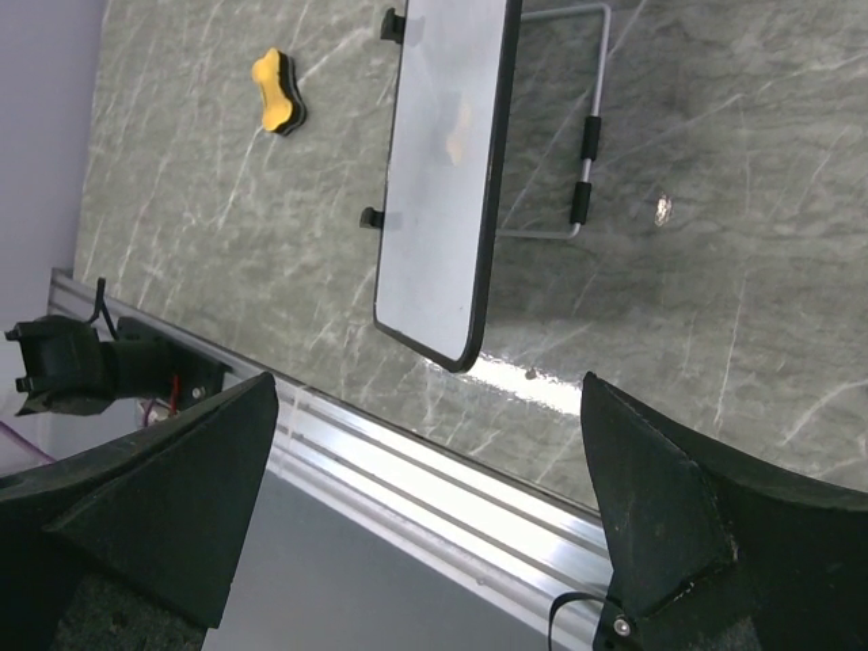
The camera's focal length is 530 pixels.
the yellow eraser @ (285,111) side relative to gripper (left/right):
left
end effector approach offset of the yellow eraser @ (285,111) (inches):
14.4
